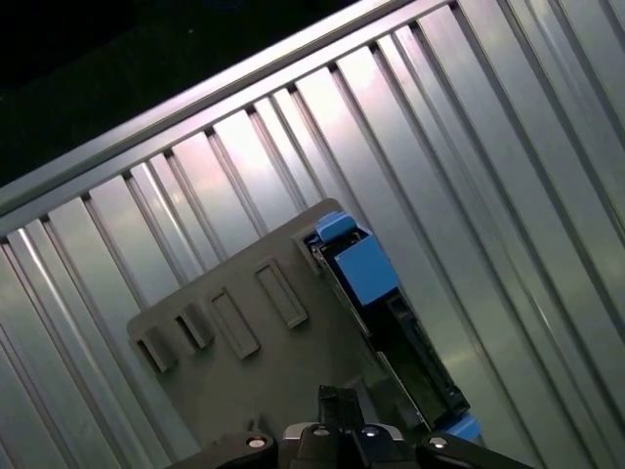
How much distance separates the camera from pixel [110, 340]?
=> Looks like 33 centimeters.
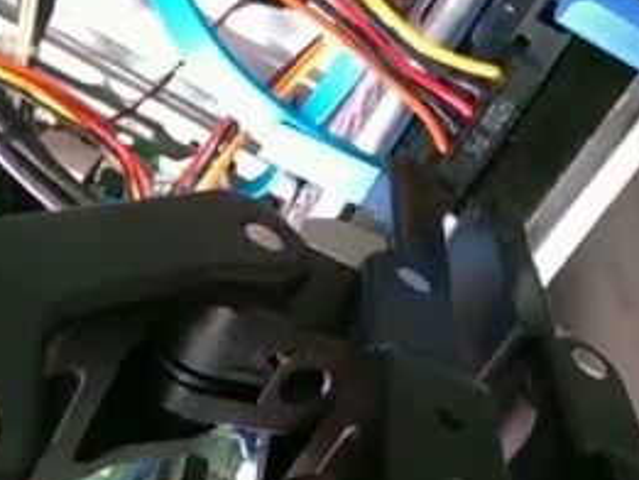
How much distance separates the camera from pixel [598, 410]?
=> Looks like 11 centimeters.
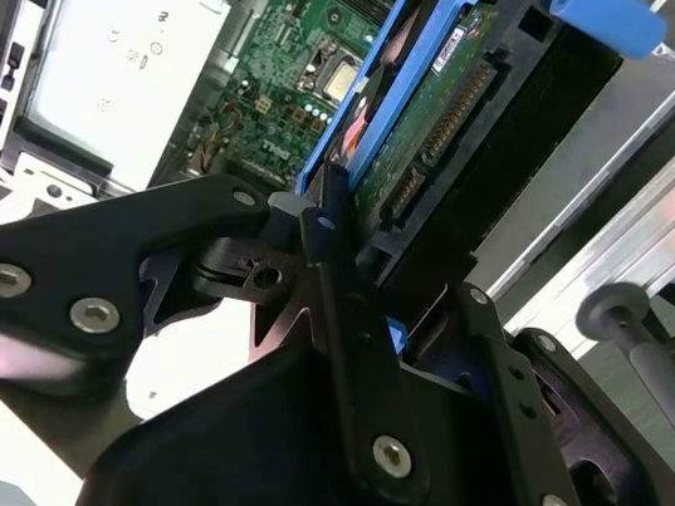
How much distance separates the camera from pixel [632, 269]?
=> Looks like 54 centimeters.
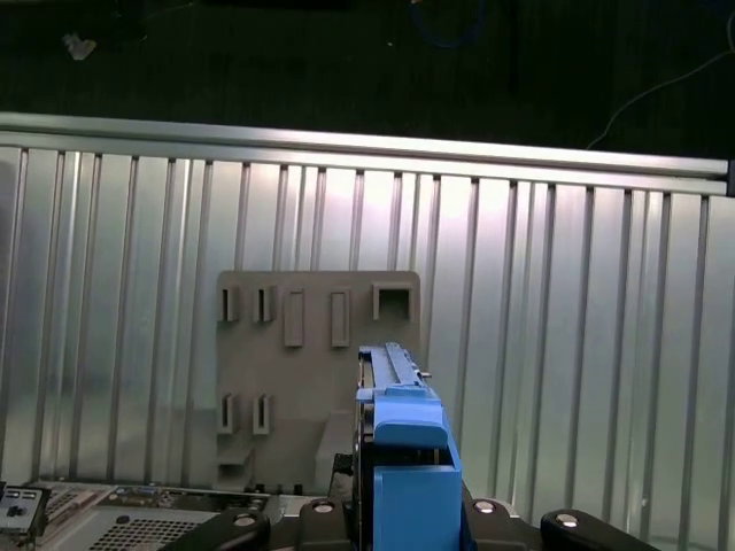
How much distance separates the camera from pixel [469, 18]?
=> Looks like 128 centimeters.
